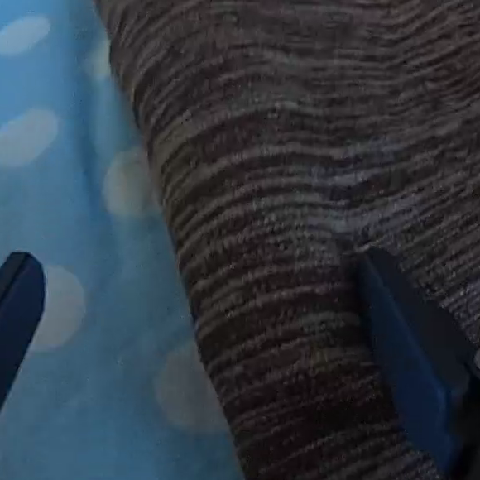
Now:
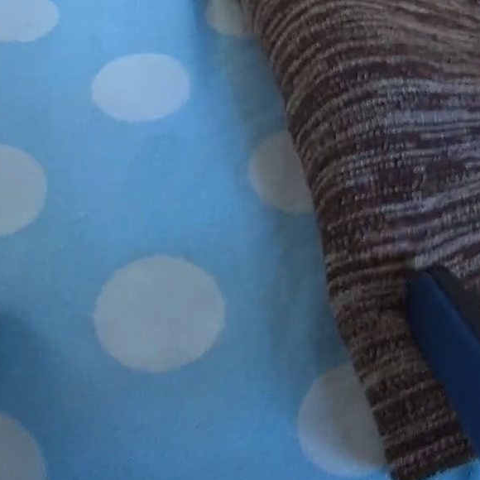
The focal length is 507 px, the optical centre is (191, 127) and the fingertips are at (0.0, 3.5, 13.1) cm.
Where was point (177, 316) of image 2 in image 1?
out of view
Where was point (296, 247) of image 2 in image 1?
[212, 471]
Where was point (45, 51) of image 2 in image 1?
out of view
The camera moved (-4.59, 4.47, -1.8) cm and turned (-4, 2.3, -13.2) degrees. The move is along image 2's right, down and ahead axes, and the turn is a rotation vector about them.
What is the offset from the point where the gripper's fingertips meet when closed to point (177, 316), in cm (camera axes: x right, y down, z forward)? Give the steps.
Match in image 1: out of view, so can't triangulate
Depth by eye: about 11.3 cm
Right of the camera: about -0.3 cm
Down from the camera: about 4.4 cm
From the fingertips = (right, down, depth) - fingertips = (-0.3, 4.4, 11.3) - (0.0, 3.5, 13.1) = (-0.3, 0.9, -1.8) cm
Would closing now pinch that exact spot? yes
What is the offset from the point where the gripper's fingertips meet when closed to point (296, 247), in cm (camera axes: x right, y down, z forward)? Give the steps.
Match in image 1: (212, 471)
Lens distortion: large, but it has little effect on this depth
Corrected for the turn = (212, 471) rotated by (4, -2.3, 13.2) degrees = (119, 416)
Parallax in x = 119 - 296 = -177 px
Pixels from centre = 119 - 191 = -72 px
Depth = (focal length * move right - pixels from centre * move ahead) / parallax = (507 * (-4.59) - (-72) * (-1.8)) / (-177) = (-2327.13 - 129.6) / (-177) = -2456.73 / (-177) = 13.9 cm
Right of the camera: about 3.0 cm
Down from the camera: about 3.4 cm
From the fingertips = (right, down, depth) - fingertips = (3.0, 3.4, 13.9) - (0.0, 3.5, 13.1) = (3.0, -0.1, 0.8) cm
Would closing now pinch that exact spot? maybe
